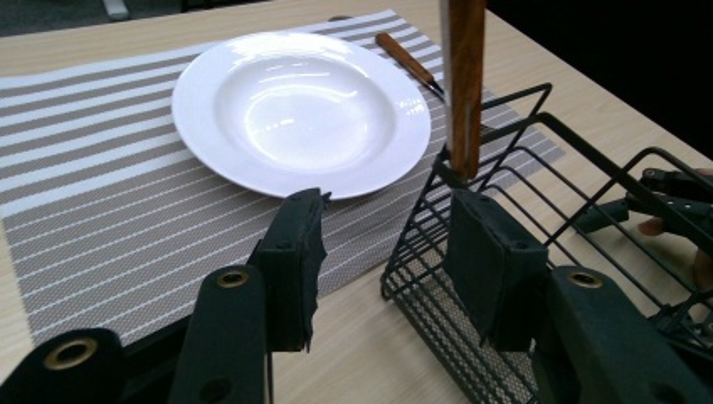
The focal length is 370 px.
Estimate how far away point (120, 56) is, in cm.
35.2
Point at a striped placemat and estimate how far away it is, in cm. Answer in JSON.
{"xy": [93, 219], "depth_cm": 24.6}
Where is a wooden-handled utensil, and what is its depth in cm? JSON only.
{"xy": [464, 83], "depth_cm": 11.0}
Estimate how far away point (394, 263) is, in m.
0.227
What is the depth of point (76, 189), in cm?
25.7
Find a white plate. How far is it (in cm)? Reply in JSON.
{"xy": [300, 108], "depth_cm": 33.6}
